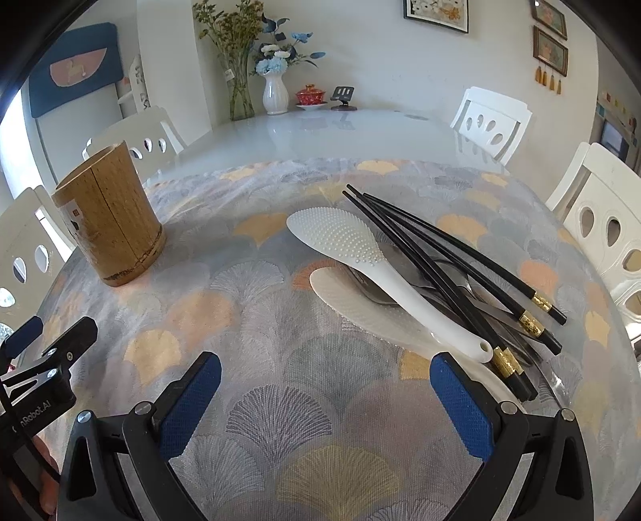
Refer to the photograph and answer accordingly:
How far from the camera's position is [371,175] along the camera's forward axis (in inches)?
10.79

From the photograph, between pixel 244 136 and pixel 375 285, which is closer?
pixel 375 285

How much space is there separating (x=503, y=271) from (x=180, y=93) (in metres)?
0.923

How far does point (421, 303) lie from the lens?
14.1cm

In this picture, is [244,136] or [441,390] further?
[244,136]

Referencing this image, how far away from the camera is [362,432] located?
0.344 ft

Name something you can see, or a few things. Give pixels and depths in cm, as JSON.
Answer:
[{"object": "white rice paddle", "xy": [361, 265], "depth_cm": 15.4}, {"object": "patterned tablecloth", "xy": [281, 425], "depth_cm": 10.8}]

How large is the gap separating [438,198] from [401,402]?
21.7cm

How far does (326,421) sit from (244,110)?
0.894 meters

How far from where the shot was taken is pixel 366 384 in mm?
121

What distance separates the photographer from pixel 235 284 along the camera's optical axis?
170 millimetres

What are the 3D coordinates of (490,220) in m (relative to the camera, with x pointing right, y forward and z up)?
(0.180, 0.215, 0.066)

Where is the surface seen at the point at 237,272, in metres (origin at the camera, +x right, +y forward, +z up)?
(-0.063, 0.177, 0.007)

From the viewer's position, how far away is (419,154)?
0.365 m

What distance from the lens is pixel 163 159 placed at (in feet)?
1.721

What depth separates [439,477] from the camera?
0.083 m

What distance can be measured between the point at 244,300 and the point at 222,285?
0.025 metres

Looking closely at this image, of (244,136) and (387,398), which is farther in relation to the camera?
(244,136)
